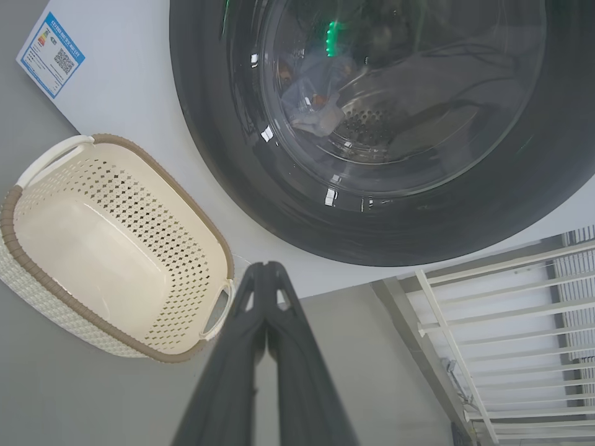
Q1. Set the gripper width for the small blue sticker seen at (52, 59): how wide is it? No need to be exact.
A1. 3 in

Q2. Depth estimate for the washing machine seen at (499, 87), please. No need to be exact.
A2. 12 in

